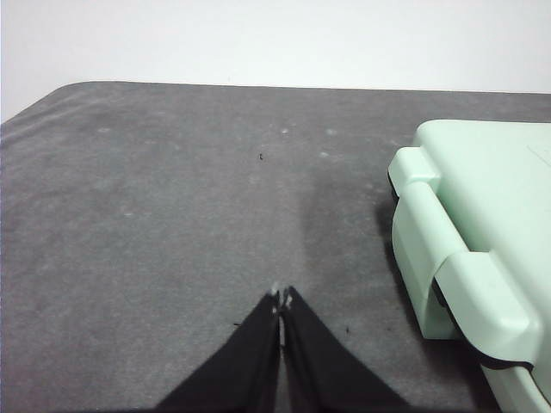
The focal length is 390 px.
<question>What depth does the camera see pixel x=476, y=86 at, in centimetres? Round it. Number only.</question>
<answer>70</answer>
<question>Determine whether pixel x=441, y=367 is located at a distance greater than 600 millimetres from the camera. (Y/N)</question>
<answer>N</answer>
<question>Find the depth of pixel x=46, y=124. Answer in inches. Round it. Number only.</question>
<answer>21</answer>
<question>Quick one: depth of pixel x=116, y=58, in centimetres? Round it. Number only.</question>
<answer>66</answer>
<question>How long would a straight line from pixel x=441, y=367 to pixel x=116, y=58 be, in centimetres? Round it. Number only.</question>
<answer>66</answer>
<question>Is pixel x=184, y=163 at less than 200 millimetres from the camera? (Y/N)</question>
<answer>N</answer>
